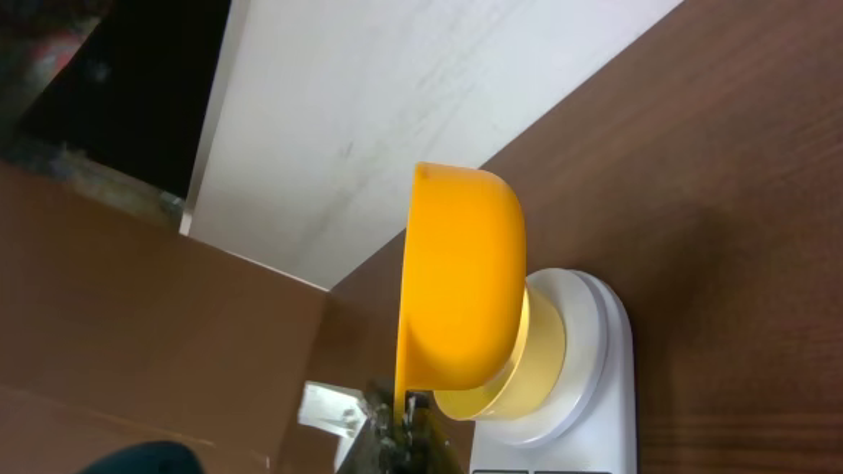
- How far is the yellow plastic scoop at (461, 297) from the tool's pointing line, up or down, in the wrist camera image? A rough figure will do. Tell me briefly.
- Just 2 cm up.
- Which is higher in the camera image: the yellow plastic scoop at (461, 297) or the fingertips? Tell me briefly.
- The yellow plastic scoop at (461, 297) is higher in the camera image.
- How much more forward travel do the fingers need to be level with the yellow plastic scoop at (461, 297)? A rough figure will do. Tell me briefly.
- The yellow plastic scoop at (461, 297) is 2 cm ahead.
